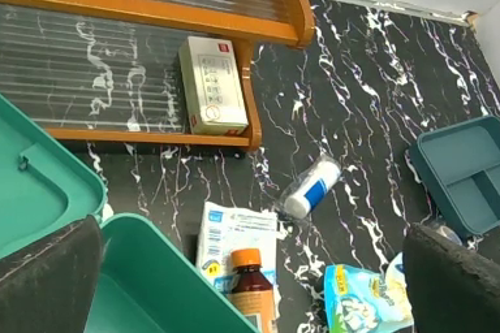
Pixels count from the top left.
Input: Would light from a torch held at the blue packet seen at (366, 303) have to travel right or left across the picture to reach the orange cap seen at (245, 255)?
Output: left
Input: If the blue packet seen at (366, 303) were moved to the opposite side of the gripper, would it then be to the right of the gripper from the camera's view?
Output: no
